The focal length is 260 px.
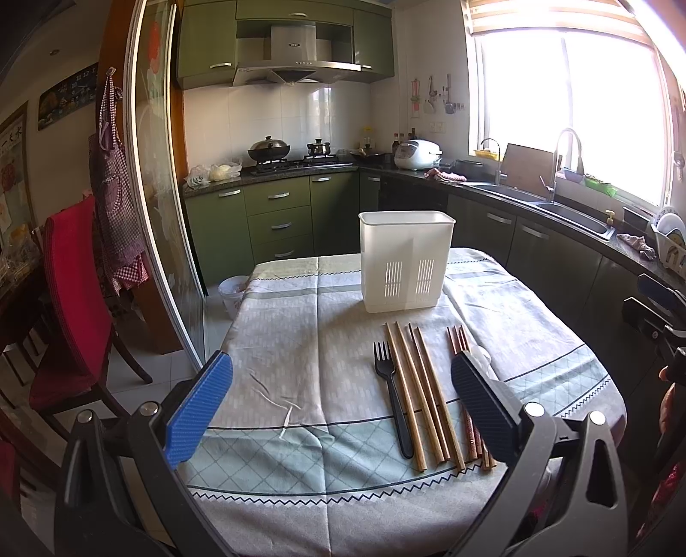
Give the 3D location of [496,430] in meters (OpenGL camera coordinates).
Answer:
(0.052, -0.050, -0.066)

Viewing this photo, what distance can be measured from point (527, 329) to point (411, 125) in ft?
6.814

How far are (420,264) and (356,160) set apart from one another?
191.5cm

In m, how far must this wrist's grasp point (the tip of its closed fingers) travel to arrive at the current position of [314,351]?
0.249

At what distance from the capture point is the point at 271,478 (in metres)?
0.203

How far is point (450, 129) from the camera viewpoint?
1596mm

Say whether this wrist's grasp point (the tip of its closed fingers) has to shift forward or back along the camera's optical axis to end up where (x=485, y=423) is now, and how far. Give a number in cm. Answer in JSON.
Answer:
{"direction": "back", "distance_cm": 5.7}

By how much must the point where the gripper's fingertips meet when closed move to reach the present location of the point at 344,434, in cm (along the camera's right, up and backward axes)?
(0.4, -13.2, -12.1)

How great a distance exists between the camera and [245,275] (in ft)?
6.131

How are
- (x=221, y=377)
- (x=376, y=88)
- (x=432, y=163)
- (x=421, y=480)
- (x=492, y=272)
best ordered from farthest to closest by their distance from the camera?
(x=376, y=88)
(x=432, y=163)
(x=492, y=272)
(x=421, y=480)
(x=221, y=377)

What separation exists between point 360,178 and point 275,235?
0.759 meters

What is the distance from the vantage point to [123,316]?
1.490 meters

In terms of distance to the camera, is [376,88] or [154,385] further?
[376,88]

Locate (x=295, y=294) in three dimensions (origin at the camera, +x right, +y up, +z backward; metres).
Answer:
(-0.086, -0.027, -0.499)

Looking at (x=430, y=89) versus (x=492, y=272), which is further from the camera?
(x=430, y=89)

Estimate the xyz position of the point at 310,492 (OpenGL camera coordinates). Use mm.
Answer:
(-29, -203, -192)

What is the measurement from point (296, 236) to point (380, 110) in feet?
4.767

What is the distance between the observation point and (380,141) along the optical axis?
218.7 cm

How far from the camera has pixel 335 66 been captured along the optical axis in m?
1.474

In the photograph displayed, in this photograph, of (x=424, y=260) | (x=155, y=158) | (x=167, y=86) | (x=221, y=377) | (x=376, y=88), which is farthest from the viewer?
(x=376, y=88)

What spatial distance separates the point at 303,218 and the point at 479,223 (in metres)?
1.218

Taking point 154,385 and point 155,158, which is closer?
point 155,158

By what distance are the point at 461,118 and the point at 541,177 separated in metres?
0.778

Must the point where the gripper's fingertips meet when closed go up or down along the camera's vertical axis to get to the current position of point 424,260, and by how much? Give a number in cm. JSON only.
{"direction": "up", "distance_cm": 6.6}

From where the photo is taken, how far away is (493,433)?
6.8 cm

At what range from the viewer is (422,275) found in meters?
0.408

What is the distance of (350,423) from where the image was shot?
10.39 inches
